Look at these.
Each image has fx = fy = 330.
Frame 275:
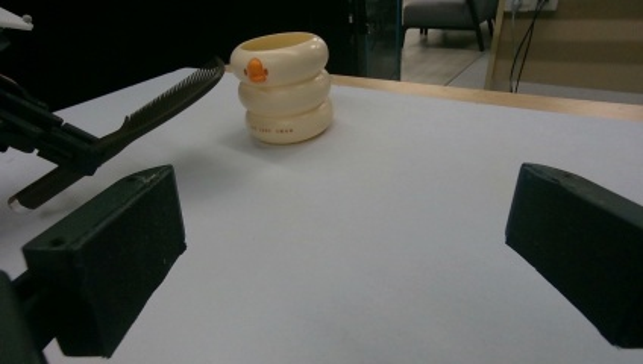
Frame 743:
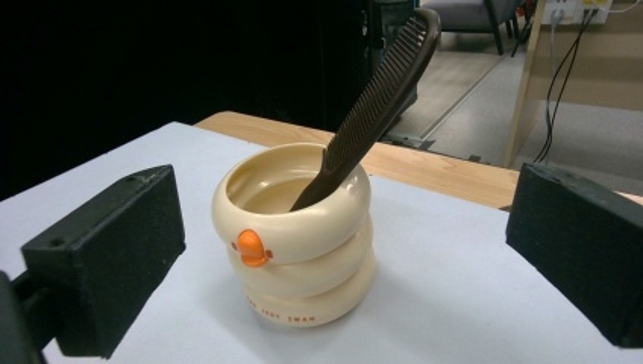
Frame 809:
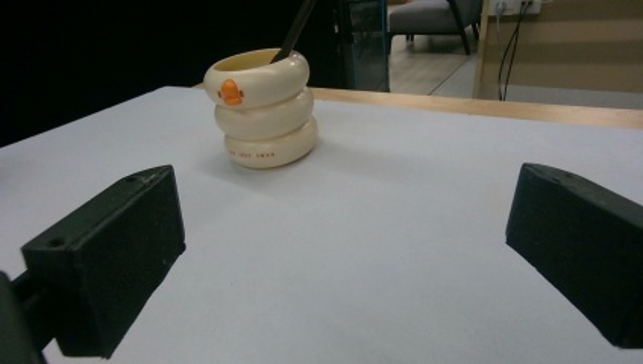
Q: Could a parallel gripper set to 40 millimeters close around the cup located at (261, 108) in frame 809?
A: No
